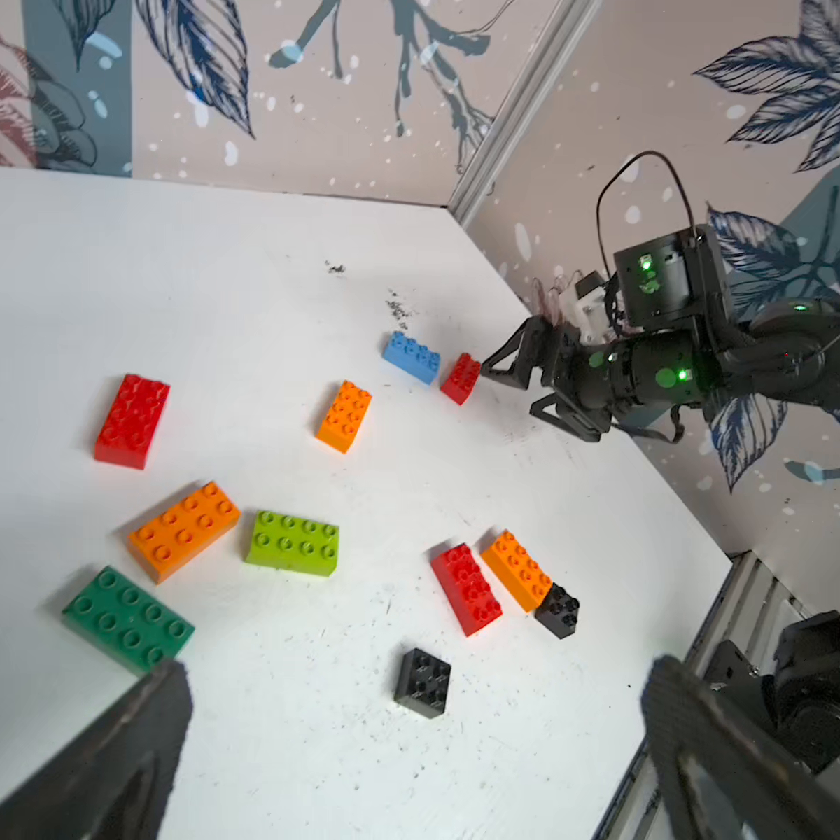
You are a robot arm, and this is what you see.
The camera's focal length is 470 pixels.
Which direction in the camera image, left or right, would you advise sending the gripper so it ends up farther from the dark green brick at pixel (122, 619)?
[A] right
[B] left
A

Moving sideways at a steady speed, the orange brick at pixel (201, 517) would exit the picture slowest by heading which way, right or left?
[A] left
[B] right
B

The dark green brick at pixel (122, 619) is not as close as the small black square brick at pixel (425, 675) to which side edge of the photo, right or left?
[A] left
[B] right
B

Which appears later when sweeping across the photo from right to left, the orange brick at pixel (201, 517) or the small black square brick at pixel (425, 675)?
[A] the small black square brick
[B] the orange brick
B

